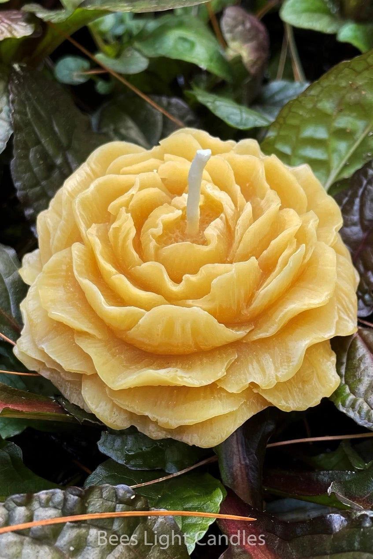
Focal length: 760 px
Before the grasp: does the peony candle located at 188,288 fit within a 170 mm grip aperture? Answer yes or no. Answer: Yes
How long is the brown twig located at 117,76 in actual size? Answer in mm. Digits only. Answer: 54
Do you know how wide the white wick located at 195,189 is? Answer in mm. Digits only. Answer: 3
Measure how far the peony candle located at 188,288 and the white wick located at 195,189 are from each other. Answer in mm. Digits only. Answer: 24
